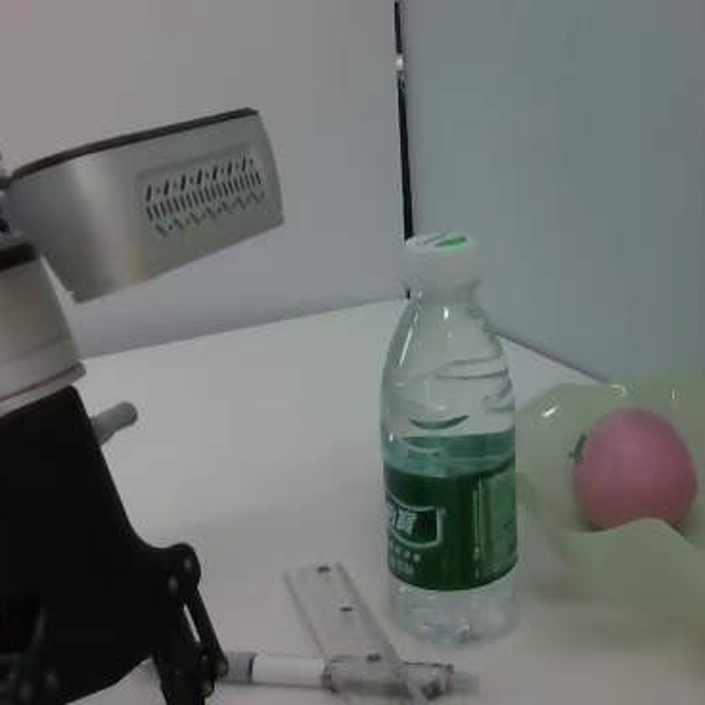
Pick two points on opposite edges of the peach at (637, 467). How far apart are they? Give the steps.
Physical size ≈ 6.1 cm
Edges: (574, 472), (692, 463)
Apparent size = √((692 − 574)² + (472 − 463)²) = 118 px
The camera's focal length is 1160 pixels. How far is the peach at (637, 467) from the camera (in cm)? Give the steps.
Distance from the camera = focal length × physical size ÷ apparent size = 1160 × 6.1 ÷ 118 = 60.0 cm
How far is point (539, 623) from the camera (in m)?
0.535
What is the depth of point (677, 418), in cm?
67.3
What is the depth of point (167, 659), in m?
0.411
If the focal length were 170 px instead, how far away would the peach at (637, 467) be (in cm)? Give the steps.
Distance from the camera = focal length × physical size ÷ apparent size = 170 × 6.1 ÷ 118 = 8.8 cm
